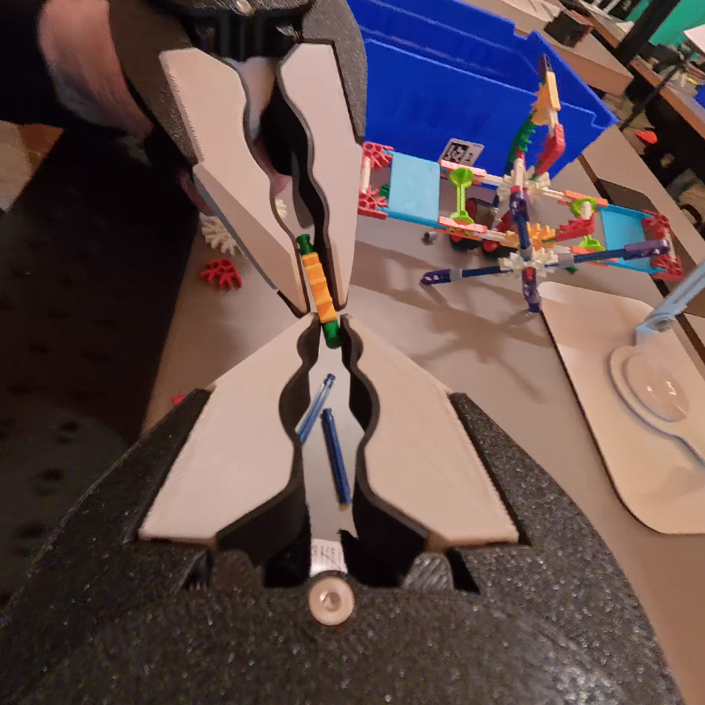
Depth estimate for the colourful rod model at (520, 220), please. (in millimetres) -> 241
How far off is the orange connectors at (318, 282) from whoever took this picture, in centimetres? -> 14.3
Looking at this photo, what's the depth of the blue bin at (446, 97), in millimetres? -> 348
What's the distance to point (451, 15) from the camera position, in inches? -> 18.4
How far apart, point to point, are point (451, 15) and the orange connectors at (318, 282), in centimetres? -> 51.3
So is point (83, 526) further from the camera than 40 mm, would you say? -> yep
